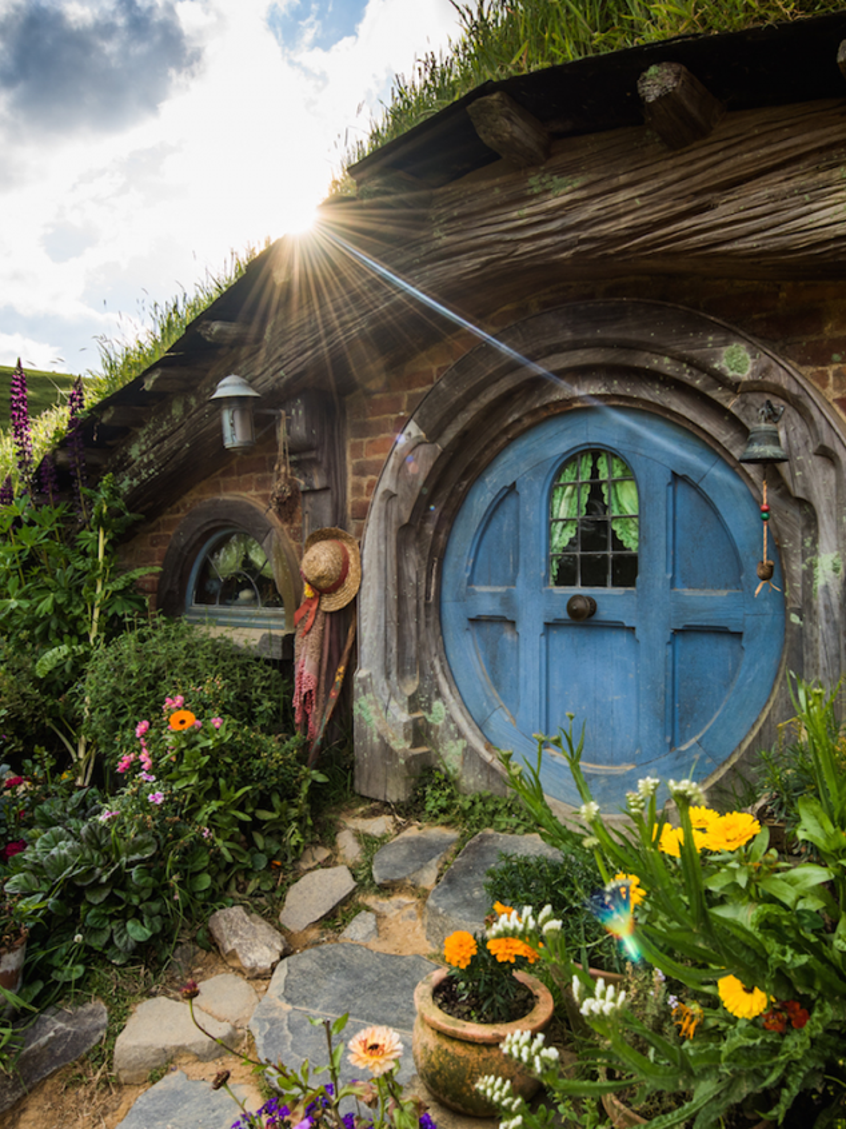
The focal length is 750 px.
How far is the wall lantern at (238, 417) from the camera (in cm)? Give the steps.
Endpoints: (229, 374), (250, 447)
Actual span ≈ 37.8 cm
Span in the image = sqrt((250 - 229)^2 + (447 - 374)^2) = 76 px
Depth = focal length * actual span / span in the image = 750 * 37.8 / 76 = 373.0 cm
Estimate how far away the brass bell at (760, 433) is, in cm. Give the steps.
Endpoints: (766, 400), (766, 465)
Actual span ≈ 21.8 cm
Span in the image = 465 - 400 = 65 px
Depth = focal length * actual span / span in the image = 750 * 21.8 / 65 = 251.5 cm
